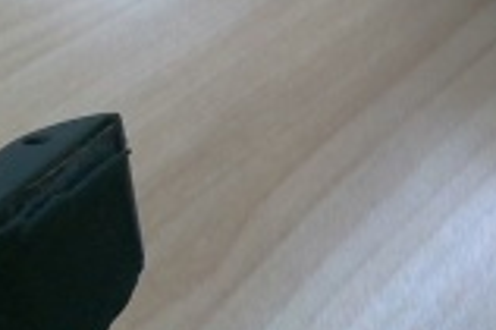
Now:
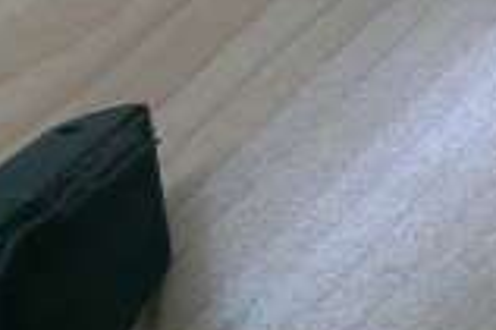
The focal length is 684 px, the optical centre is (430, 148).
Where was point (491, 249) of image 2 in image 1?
out of view
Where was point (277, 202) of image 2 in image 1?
out of view
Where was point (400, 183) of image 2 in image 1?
out of view
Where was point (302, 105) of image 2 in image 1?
out of view
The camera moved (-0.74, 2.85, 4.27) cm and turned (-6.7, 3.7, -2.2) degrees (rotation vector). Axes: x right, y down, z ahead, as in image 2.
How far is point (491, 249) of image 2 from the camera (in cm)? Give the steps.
Match in image 1: out of view, so can't triangulate
Estimated depth ≈ 9.9 cm
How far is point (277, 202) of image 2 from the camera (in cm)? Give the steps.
Match in image 1: out of view, so can't triangulate
Estimated depth ≈ 10.2 cm
